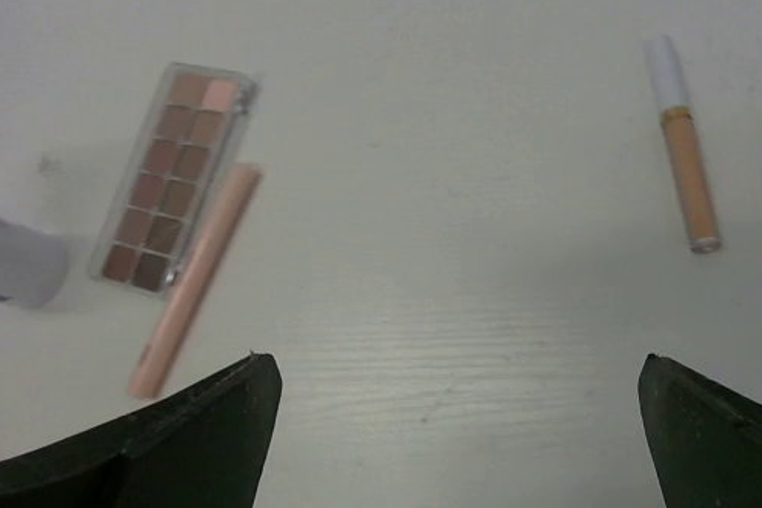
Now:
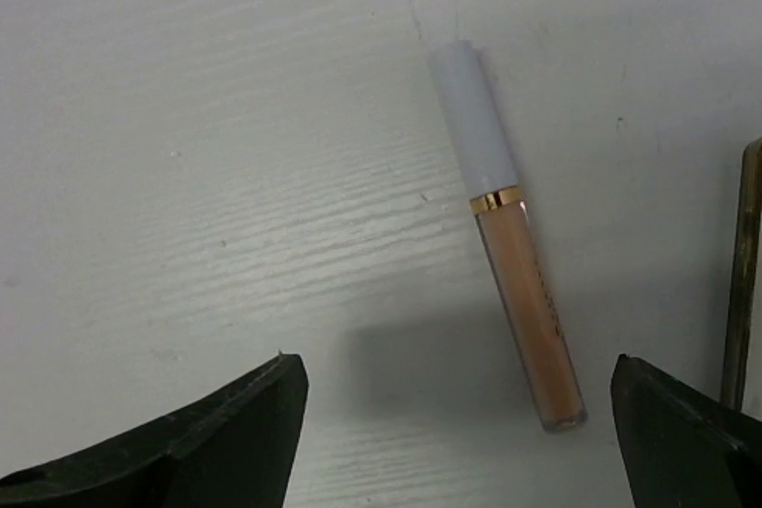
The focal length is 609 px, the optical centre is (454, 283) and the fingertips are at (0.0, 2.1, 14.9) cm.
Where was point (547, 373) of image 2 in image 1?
[698, 211]
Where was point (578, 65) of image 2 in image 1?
[727, 57]
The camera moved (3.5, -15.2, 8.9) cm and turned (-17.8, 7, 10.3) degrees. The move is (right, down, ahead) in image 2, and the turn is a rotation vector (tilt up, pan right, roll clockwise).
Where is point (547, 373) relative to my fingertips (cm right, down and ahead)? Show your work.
Same point in image 1: (698, 211)
Lens distortion: small
Without the rotation = (698, 211) rotated by (17.8, -7, -10.3) degrees = (600, -27)
Shift in y = -27 - 373 = -400 px
Pixels from centre = -27 - 283 = -310 px
Depth = (focal length * move down - pixels from centre * move ahead) / shift = (609 * (-15.2) - (-310) * 8.9) / (-400) = (-9256.8 - (-2759)) / (-400) = -6497.8 / (-400) = 16.2 cm
Right of the camera = (x - centre x) * depth / focal length = (547 - 454) * 16.2 / 609 = 2.5 cm
Down from the camera = (y - centre y) * depth / focal length = (373 - 283) * 16.2 / 609 = 2.4 cm
Offset = (right, down, depth) - fingertips = (2.5, 2.4, 16.2) - (0.0, 2.1, 14.9) = (2.5, 0.3, 1.3) cm
Between the fingers? maybe
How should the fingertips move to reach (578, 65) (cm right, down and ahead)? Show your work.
Same point in image 1: (727, 57)
Lens distortion: small
Without the rotation = (727, 57) rotated by (17.8, -7, -10.3) degrees = (617, -226)
Shift in y = -226 - 65 = -291 px
Pixels from centre = -226 - 283 = -509 px
Depth = (focal length * move down - pixels from centre * move ahead) / shift = (609 * (-15.2) - (-509) * 8.9) / (-291) = (-9256.8 - (-4530.1)) / (-291) = -4726.7 / (-291) = 16.2 cm
Right of the camera = (x - centre x) * depth / focal length = (578 - 454) * 16.2 / 609 = 3.3 cm
Down from the camera = (y - centre y) * depth / focal length = (65 - 283) * 16.2 / 609 = -5.8 cm
Offset = (right, down, depth) - fingertips = (3.3, -5.8, 16.2) - (0.0, 2.1, 14.9) = (3.3, -7.9, 1.3) cm
Between the fingers? no
